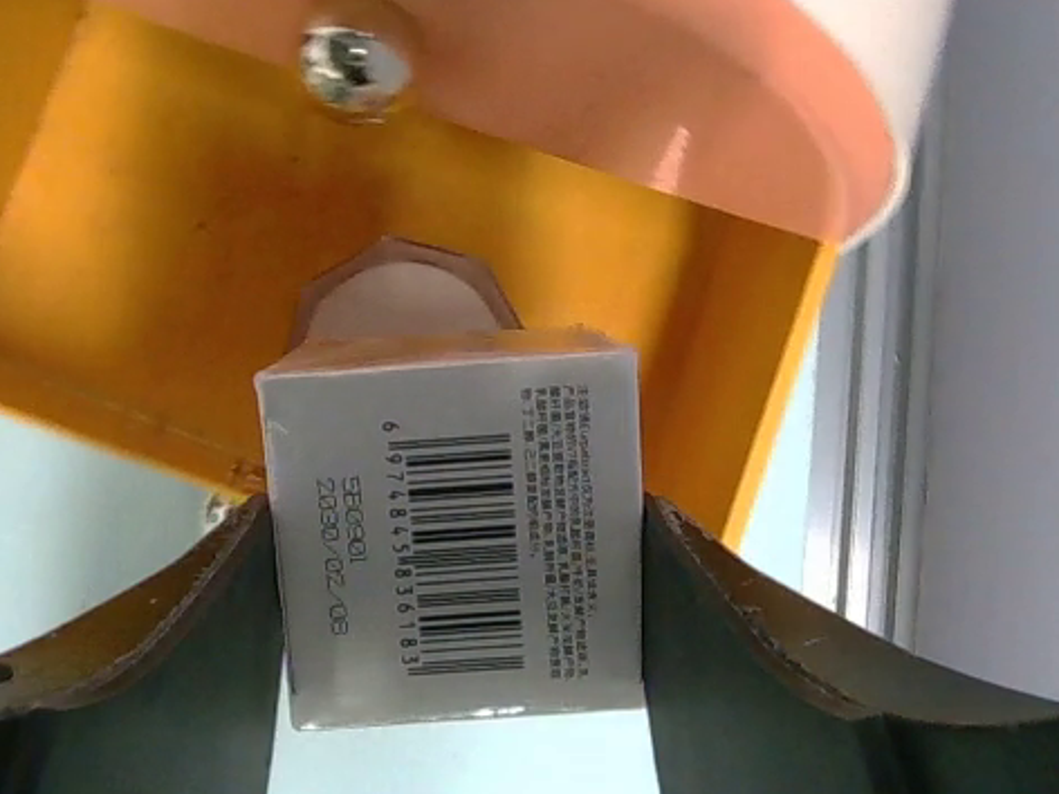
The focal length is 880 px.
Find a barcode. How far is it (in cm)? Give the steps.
Location: (461, 516)
Edges: (450, 438), (468, 671)
Size in pixels = √((468 - 450)² + (671 - 438)²) = 234 px
Actual size ≈ 3.5 cm
Distance = focal length × actual size / size in pixels = 880 × 3.5 / 234 = 13.2 cm
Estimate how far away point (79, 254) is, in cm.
25.6
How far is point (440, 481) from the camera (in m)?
0.125
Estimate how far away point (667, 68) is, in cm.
14.2
